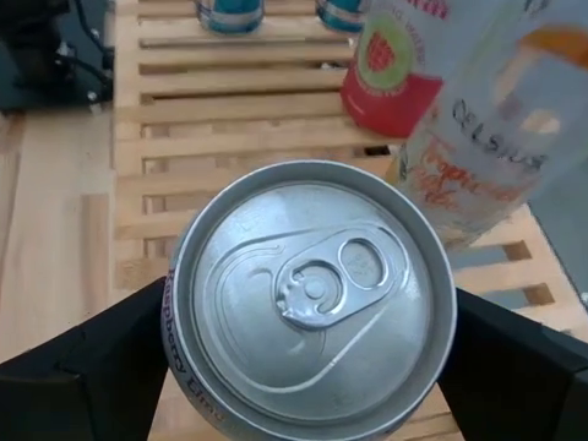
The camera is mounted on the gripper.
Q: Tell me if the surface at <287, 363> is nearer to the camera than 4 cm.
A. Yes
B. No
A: B. No
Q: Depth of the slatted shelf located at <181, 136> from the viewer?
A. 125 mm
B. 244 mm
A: B. 244 mm
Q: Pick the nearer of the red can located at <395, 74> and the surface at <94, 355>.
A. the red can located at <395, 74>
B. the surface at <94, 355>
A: B. the surface at <94, 355>
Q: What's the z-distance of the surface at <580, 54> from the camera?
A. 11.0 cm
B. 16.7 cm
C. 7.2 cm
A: A. 11.0 cm
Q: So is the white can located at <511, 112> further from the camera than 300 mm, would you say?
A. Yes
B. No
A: B. No
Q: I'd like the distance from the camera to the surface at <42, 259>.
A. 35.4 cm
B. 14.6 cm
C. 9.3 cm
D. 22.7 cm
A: A. 35.4 cm
